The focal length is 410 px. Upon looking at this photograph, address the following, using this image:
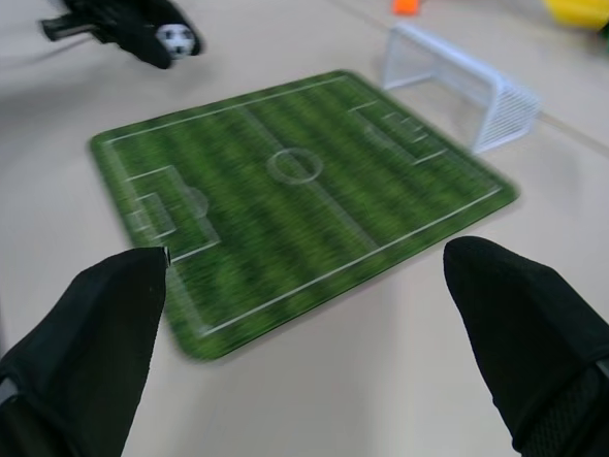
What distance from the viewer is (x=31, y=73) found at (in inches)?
14.39

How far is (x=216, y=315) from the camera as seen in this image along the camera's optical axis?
0.675ft

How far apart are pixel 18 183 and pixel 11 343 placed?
126 mm

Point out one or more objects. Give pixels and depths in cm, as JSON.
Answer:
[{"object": "mat", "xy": [299, 194], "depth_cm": 27.1}, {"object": "held ball", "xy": [175, 37], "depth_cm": 29.1}]

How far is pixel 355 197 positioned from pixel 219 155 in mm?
103

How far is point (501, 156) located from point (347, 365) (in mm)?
215

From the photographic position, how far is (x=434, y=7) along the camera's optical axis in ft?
1.742

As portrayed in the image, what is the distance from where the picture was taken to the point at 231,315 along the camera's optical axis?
20.6cm

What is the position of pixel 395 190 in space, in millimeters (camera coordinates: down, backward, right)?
(-26, -279, 61)

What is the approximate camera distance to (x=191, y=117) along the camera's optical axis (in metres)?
0.327

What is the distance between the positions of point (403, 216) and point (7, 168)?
268 millimetres

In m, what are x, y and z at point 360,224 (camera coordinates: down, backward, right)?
(-0.003, -0.256, 0.034)

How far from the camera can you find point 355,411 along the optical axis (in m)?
0.179

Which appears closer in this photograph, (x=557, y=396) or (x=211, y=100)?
(x=557, y=396)

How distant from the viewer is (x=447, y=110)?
358mm

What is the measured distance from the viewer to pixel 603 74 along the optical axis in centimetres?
42.0

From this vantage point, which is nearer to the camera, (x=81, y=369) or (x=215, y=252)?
(x=81, y=369)

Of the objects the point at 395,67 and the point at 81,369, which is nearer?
the point at 81,369
